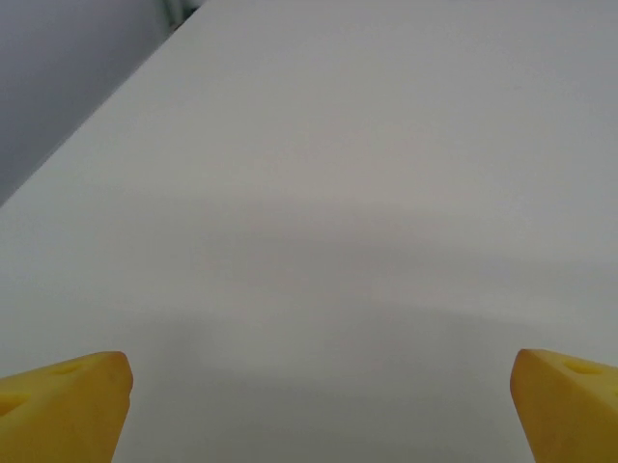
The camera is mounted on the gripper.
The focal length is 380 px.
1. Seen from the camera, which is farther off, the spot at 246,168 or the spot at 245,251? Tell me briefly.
Looks like the spot at 246,168.
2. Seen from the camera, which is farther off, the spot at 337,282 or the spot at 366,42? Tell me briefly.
Looks like the spot at 366,42.
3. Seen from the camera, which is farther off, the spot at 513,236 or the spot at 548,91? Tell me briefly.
Looks like the spot at 548,91.
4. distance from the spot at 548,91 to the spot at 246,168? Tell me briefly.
I'd say 9.0 inches.
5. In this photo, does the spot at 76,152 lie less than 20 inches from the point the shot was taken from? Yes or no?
Yes
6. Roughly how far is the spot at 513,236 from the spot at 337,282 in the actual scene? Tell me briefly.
roughly 3.6 inches
